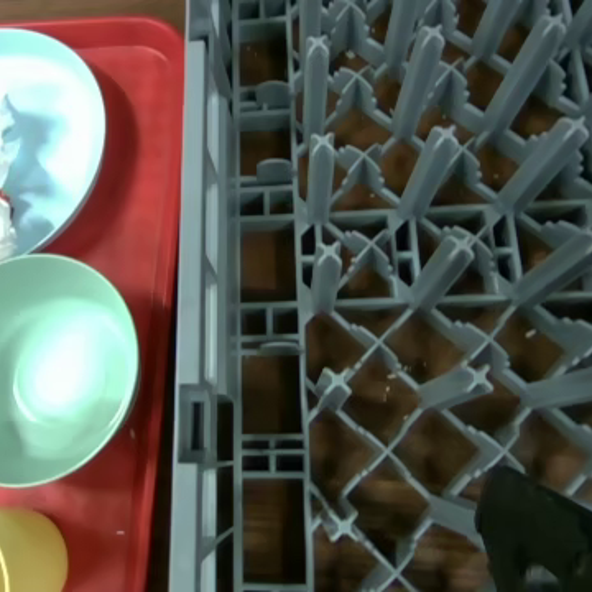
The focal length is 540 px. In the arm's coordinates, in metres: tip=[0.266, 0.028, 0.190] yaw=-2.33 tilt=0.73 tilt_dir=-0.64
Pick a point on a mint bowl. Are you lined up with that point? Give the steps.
Mint bowl: pixel (30, 370)
Where the gripper would land, going straight down: (267, 469)
Offset right in the picture ≈ -0.140 m
Offset up in the picture ≈ 0.055 m
Picture right, in the arm's axes = (cos(yaw), sin(yaw)) = (cos(-2.33), sin(-2.33)) = (-0.688, -0.725)
Picture up, in the arm's axes = (-sin(yaw), cos(yaw)) = (0.725, -0.688)
Move = offset right × picture right + offset up × picture up = -0.140 × (-0.688, -0.725) + 0.055 × (0.725, -0.688) = (0.136, 0.064) m
Goal = tip + move = (0.266, 0.028) + (0.136, 0.064) = (0.402, 0.092) m
Distance to move = √(0.136² + 0.064²) = 0.150 m
Lined up (within 0.02 m)? 0.150 ≥ 0.02, so no
